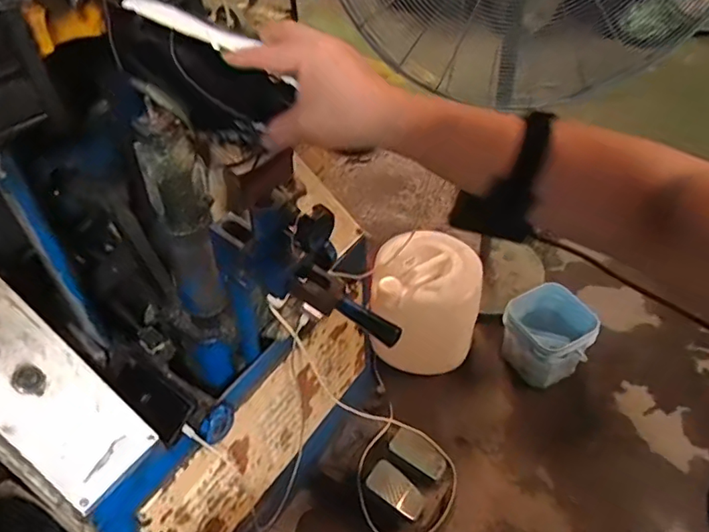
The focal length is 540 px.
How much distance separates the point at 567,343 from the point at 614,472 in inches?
13.88

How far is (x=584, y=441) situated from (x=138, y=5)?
1441 mm

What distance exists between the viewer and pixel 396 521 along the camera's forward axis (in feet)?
4.015

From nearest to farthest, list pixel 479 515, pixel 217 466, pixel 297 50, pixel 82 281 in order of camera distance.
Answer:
pixel 297 50 < pixel 217 466 < pixel 82 281 < pixel 479 515

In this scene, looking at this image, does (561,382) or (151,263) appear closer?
(151,263)

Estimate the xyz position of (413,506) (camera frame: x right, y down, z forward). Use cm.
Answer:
(13.4, 54.3, 121.5)

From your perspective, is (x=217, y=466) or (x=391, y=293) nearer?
(x=217, y=466)

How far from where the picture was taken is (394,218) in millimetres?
2080

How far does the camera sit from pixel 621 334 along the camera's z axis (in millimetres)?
1611

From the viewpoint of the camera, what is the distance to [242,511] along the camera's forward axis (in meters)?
1.036

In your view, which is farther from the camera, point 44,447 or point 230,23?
point 230,23

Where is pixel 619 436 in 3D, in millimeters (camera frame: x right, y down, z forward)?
(719, 462, 1441)

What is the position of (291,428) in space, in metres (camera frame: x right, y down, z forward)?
(-0.126, 0.327, 1.086)

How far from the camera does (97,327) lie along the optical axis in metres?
0.861

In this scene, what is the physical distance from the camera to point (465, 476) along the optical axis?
4.464 ft

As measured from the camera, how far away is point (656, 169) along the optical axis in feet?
1.258

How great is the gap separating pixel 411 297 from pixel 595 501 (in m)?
0.685

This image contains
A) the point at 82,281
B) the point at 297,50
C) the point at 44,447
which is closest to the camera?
the point at 297,50

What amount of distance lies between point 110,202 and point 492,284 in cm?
122.3

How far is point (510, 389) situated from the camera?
61.64 inches

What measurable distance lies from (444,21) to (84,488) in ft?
6.880

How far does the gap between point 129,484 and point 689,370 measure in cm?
146.9

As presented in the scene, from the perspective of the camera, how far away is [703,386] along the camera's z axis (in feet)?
4.882
